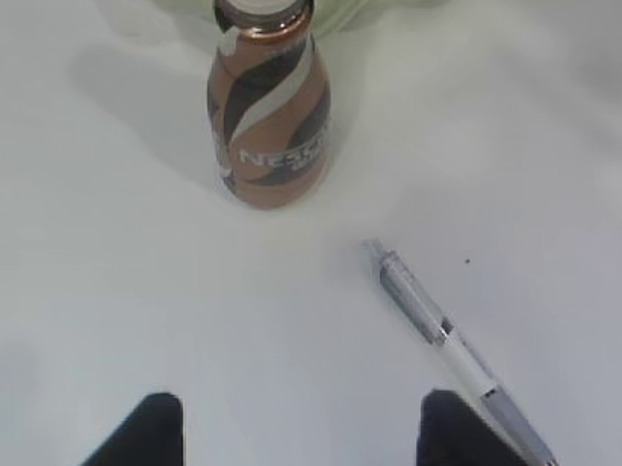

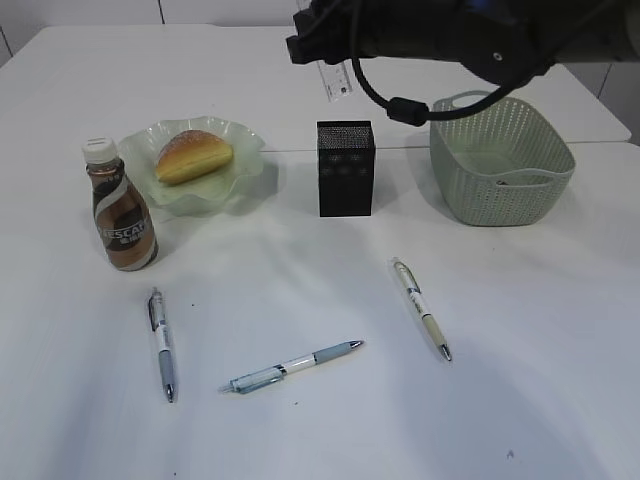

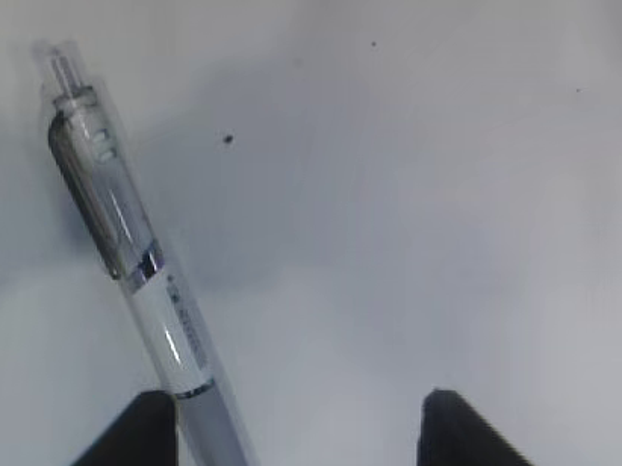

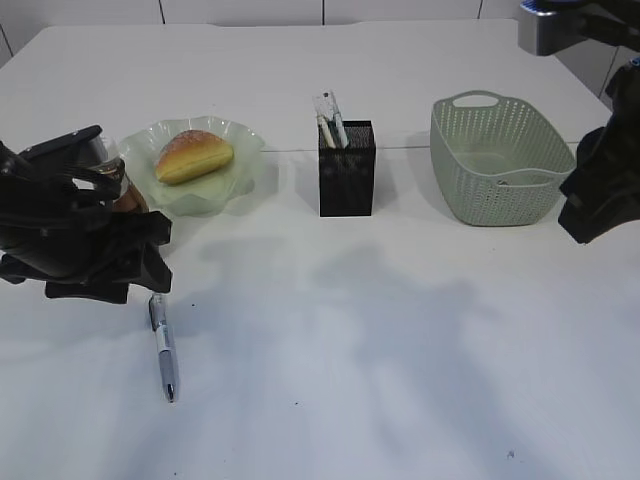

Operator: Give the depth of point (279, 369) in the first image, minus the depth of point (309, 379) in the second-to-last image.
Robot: 5.8 inches
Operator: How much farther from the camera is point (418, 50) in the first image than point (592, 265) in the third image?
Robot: 7.2 inches
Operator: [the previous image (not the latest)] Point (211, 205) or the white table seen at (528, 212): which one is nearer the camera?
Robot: point (211, 205)
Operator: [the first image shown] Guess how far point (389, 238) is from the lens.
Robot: 15.5 inches
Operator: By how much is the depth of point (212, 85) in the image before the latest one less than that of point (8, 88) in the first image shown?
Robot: 8.5 inches
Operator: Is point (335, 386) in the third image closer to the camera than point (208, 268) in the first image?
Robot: yes
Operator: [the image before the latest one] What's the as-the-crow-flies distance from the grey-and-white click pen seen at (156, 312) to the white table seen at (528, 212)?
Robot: 5.0 inches
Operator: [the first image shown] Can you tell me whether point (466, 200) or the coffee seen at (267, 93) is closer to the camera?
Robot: the coffee seen at (267, 93)
